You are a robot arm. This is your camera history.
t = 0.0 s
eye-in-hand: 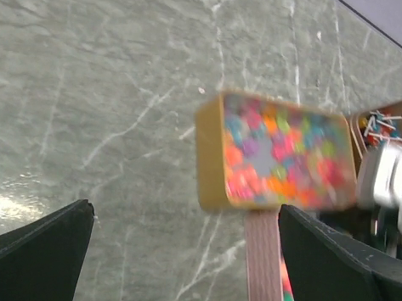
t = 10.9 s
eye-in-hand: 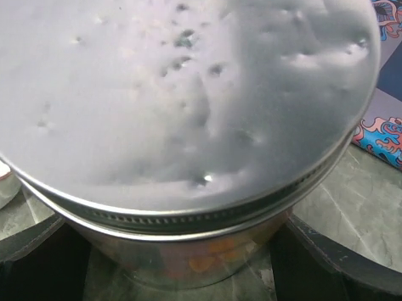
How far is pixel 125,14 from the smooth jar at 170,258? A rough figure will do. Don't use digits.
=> Five centimetres
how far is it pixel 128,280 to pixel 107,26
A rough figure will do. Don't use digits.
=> Eleven centimetres
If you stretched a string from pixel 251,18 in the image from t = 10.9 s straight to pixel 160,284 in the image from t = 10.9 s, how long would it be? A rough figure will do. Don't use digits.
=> Ten centimetres
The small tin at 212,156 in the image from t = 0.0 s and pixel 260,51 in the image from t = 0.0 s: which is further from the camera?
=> Pixel 260,51 in the image from t = 0.0 s
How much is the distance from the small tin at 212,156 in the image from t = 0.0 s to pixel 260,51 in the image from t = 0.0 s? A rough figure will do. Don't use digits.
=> Nineteen centimetres
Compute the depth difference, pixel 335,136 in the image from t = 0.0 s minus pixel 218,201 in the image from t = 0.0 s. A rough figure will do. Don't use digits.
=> Twelve centimetres
